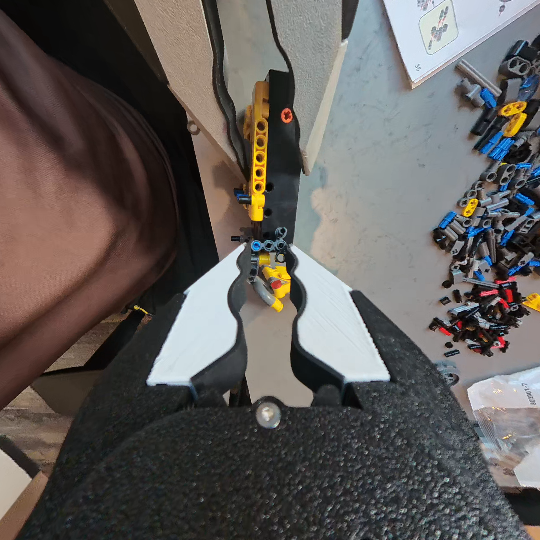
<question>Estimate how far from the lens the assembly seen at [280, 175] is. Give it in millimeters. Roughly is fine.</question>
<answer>144 mm</answer>
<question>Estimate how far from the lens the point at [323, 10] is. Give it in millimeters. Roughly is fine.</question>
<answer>82 mm</answer>
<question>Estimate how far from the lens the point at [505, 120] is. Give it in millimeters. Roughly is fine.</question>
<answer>169 mm</answer>
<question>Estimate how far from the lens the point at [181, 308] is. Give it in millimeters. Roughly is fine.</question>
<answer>87 mm</answer>
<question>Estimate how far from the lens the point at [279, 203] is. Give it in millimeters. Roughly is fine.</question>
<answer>151 mm</answer>
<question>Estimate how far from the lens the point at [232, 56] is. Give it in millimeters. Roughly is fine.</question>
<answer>166 mm</answer>
